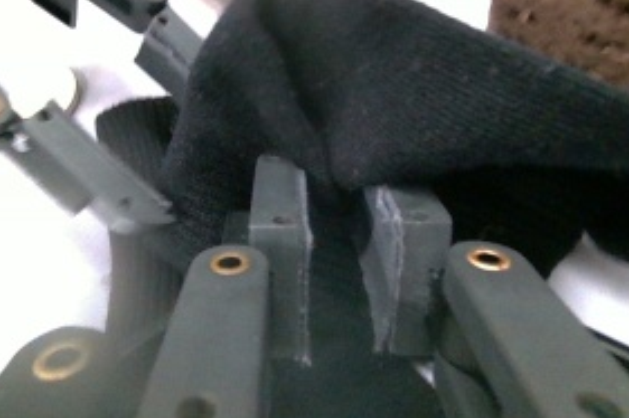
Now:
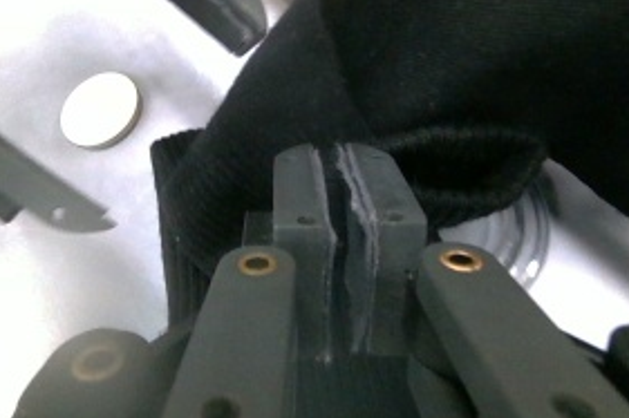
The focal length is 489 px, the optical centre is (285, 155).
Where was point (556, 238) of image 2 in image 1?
hidden
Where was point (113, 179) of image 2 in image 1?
hidden
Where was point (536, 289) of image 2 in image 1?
hidden
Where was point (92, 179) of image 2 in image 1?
hidden
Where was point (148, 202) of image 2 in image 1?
hidden
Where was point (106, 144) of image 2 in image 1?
hidden
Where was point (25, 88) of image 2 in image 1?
out of view
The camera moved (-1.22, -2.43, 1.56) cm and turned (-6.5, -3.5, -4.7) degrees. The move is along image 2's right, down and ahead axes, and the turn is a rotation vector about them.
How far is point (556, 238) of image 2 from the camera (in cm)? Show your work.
Same point in image 1: hidden, so can't triangulate
Estimated depth ≈ 14.0 cm
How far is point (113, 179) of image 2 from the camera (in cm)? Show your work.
Same point in image 1: hidden, so can't triangulate
Estimated depth ≈ 18.9 cm
